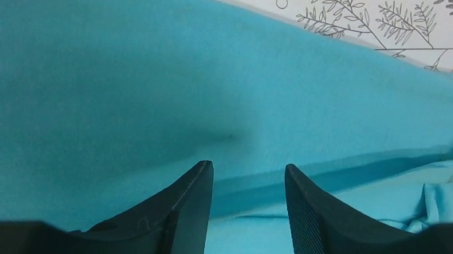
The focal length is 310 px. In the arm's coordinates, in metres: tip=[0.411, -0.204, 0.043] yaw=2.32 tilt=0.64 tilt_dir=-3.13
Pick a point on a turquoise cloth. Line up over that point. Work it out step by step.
Turquoise cloth: pixel (135, 80)
Spot straight below the gripper: (225, 146)
Error right in the image ≈ -0.042 m
Error up in the image ≈ 0.042 m
Image right, in the arm's axes = (cos(yaw), sin(yaw)) = (cos(2.32), sin(2.32)) = (-0.681, 0.732)
Image up, in the arm's axes = (-sin(yaw), cos(yaw)) = (-0.732, -0.681)
Move = error right × image right + error up × image up = -0.042 × (-0.681, 0.732) + 0.042 × (-0.732, -0.681) = (-0.002, -0.059) m
New position = tip + move = (0.411, -0.204) + (-0.002, -0.059) = (0.409, -0.263) m
Distance to move = √((-0.002)² + (-0.059)²) = 0.059 m
Lined up before moving (within 0.02 m)? 0.059 ≥ 0.02, so no
